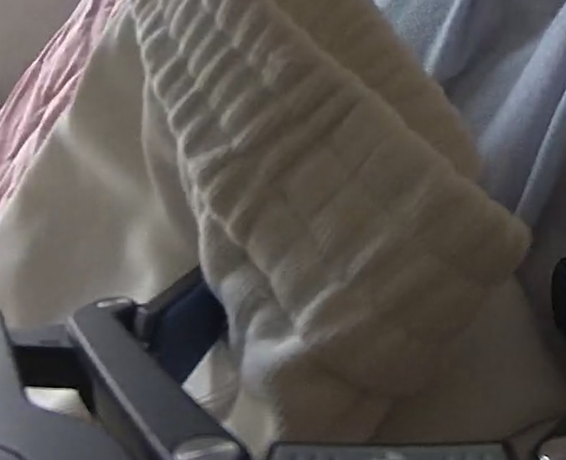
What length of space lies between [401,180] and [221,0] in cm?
4.9

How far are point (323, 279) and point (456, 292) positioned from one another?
0.074 feet

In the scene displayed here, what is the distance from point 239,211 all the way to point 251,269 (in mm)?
11

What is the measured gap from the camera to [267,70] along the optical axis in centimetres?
10.8

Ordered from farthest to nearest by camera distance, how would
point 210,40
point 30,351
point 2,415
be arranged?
point 210,40 → point 30,351 → point 2,415

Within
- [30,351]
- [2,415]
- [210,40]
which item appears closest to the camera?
[2,415]

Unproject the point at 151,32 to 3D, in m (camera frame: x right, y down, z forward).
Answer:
(-0.029, -0.041, 0.128)

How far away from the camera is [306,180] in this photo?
106mm

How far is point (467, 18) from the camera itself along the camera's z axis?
0.657ft

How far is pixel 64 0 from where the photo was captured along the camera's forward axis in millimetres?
1691

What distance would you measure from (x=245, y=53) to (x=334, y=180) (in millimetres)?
29

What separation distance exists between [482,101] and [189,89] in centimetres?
10.7

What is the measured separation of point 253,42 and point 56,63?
0.588 metres

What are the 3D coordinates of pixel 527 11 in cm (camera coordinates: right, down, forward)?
(7.9, -7.1, 18.5)

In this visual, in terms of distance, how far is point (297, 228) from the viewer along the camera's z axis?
106 millimetres

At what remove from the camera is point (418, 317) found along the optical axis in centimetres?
10.3

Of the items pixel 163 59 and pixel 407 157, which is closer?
pixel 407 157

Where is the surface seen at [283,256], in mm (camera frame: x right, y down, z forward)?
(0, 4, 107)

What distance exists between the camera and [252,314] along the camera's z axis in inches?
4.45

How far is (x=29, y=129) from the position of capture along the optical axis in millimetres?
603

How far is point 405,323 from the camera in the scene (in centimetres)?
10.3
